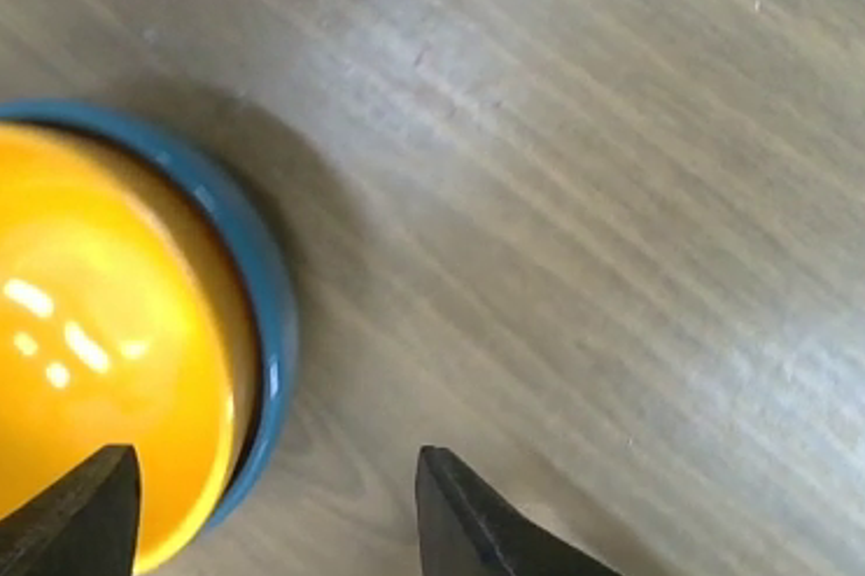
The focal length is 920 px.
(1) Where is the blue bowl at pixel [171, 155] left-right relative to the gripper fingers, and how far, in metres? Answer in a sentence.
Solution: To line the gripper up with the blue bowl at pixel [171, 155], it needs to move 0.025 m left.
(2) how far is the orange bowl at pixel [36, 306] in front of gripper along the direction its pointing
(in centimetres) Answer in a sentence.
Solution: The orange bowl at pixel [36, 306] lies ahead of the gripper tips, along the gripper axis, by 8.9 cm.
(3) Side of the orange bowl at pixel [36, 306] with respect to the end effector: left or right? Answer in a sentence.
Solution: To center on the orange bowl at pixel [36, 306], the arm must translate left.
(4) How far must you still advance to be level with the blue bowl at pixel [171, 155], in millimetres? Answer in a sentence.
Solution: For the fingertips to be even with the blue bowl at pixel [171, 155], the arm must advance 83 mm.
